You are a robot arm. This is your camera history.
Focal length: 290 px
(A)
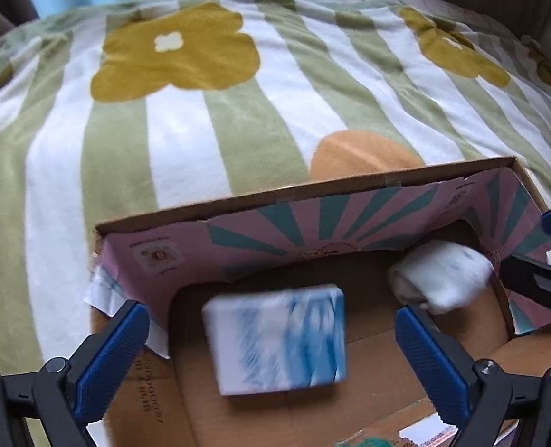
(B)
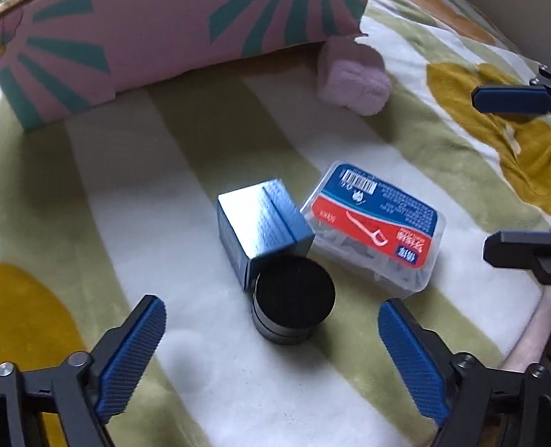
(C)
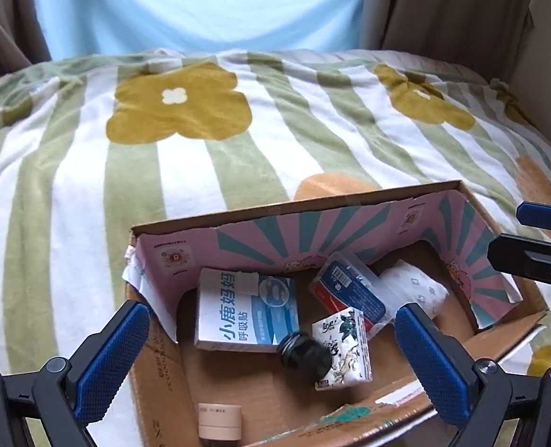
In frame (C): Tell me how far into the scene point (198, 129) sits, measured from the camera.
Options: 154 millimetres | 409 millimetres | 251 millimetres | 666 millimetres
409 millimetres
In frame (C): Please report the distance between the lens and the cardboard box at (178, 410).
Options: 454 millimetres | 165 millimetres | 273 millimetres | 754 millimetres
165 millimetres
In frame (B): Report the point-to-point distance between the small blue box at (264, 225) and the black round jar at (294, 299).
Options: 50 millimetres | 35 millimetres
35 millimetres
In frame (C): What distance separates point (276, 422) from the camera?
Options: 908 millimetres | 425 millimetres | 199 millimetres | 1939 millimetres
199 millimetres
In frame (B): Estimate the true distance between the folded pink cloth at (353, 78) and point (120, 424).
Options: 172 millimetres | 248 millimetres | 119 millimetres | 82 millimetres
248 millimetres
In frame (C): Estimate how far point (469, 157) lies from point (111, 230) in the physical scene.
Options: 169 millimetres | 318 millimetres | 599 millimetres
599 millimetres
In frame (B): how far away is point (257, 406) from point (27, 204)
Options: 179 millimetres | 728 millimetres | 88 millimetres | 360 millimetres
179 millimetres
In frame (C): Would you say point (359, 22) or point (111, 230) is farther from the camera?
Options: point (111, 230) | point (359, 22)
point (359, 22)
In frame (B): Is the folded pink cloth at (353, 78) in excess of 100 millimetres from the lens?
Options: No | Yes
Yes
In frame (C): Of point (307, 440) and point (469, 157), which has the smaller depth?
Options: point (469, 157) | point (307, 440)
point (307, 440)
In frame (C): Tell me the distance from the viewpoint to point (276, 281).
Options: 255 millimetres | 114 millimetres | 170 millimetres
255 millimetres
